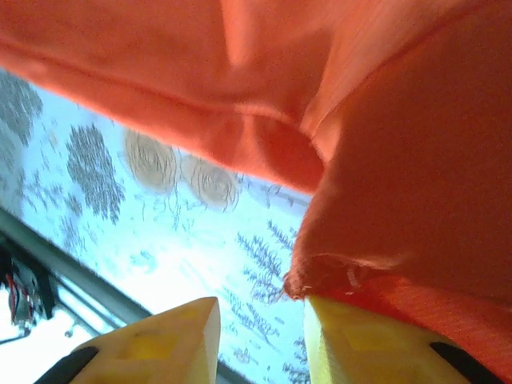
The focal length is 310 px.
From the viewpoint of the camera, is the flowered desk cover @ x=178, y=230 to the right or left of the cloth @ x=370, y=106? Left
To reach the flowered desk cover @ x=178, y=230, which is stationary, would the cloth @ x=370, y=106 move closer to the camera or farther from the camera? Farther
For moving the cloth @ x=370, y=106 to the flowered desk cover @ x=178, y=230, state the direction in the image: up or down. Down
